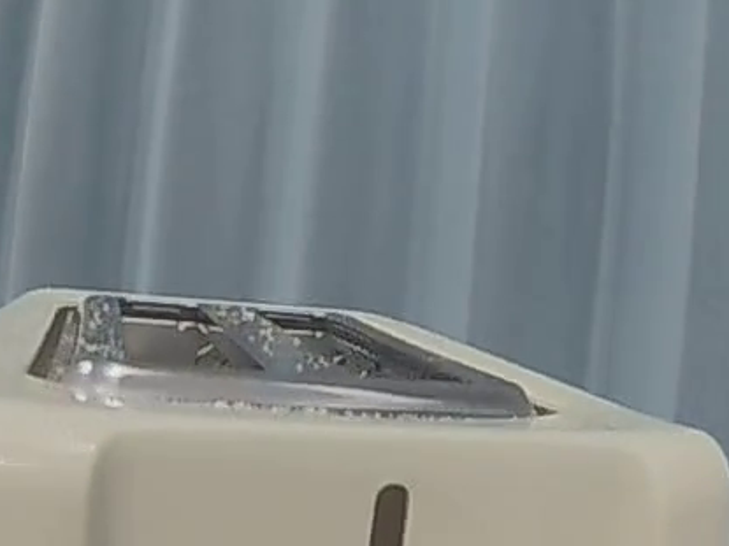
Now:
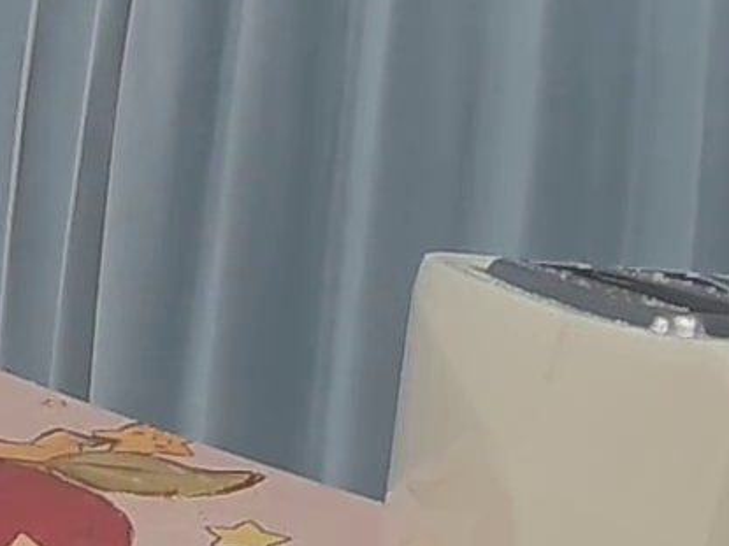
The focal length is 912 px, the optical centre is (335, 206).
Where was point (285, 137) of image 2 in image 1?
[76, 171]
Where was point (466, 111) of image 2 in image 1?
[251, 144]
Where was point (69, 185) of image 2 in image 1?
out of view
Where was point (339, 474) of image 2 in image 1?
hidden
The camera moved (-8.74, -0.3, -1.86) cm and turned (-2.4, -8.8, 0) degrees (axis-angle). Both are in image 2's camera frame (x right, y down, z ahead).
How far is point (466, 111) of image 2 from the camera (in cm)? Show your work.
In image 1: (251, 144)
Lens distortion: small
Corrected for the turn = (251, 144) rotated by (2.4, 8.8, 0) degrees = (391, 106)
Parallax in x = 391 - 466 = -75 px
Pixels from centre = 391 - 335 = 56 px
Depth = (focal length × move right - pixels from centre × move ahead) / parallax = (912 × (-8.74) - 56 × (-1.86)) / (-75) = (-7970.88 - (-104.16)) / (-75) = -7866.72 / (-75) = 104.9 cm
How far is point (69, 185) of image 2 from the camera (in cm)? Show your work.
In image 1: out of view, so can't triangulate
Depth ≈ 142.1 cm
